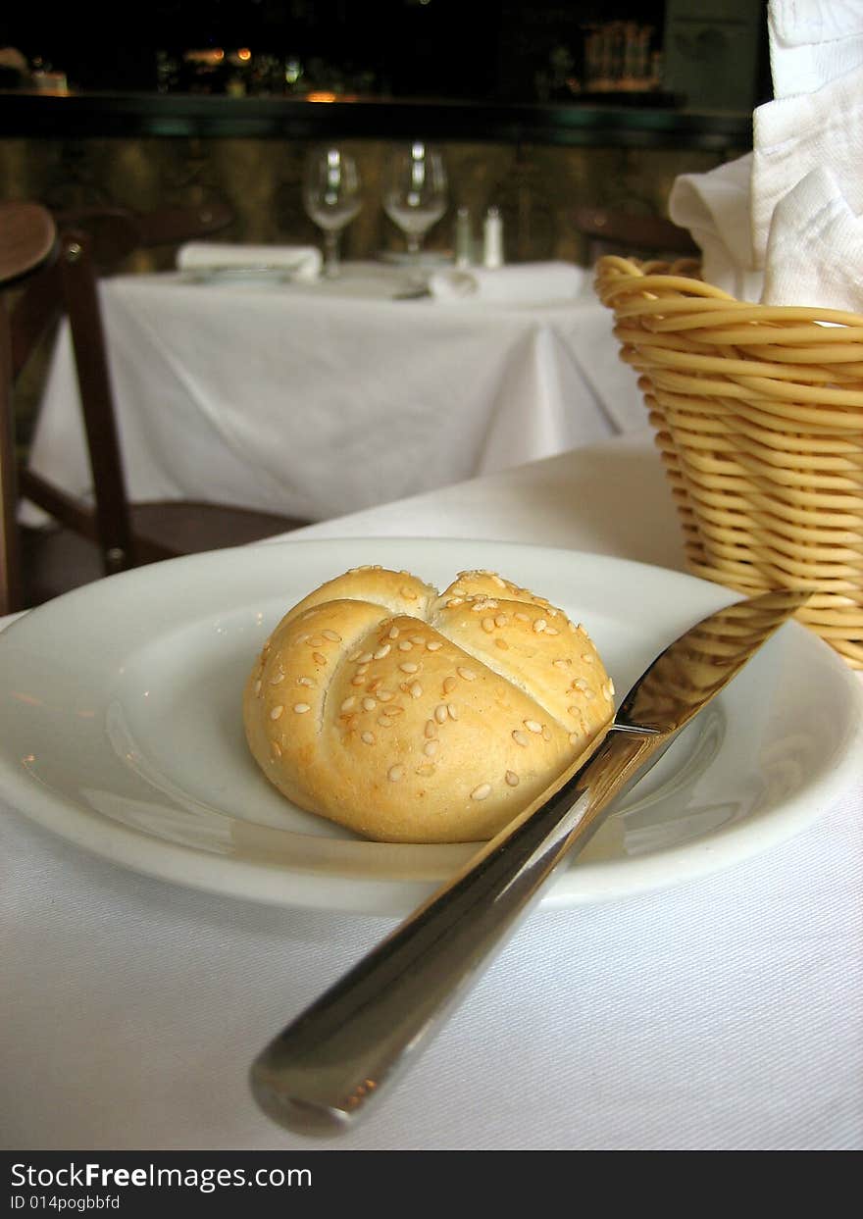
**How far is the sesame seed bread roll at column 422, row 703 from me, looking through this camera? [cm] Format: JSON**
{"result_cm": 44.4}

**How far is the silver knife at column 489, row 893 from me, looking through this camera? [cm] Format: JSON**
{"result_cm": 41.2}

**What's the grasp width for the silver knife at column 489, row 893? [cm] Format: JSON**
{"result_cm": 1.7}

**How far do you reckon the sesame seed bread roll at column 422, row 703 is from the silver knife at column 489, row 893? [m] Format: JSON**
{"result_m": 0.054}

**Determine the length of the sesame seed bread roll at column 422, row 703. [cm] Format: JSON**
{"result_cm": 9.1}

